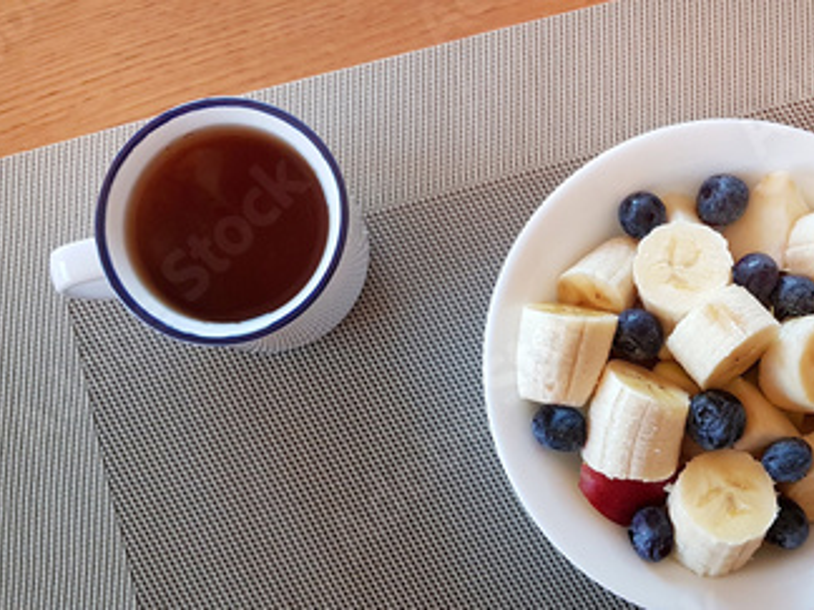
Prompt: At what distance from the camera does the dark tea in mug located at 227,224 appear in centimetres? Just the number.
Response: 46.6

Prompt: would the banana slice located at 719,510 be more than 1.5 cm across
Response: Yes

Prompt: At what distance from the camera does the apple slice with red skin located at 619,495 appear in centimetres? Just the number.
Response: 46.9

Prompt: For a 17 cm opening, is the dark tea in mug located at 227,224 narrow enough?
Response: Yes

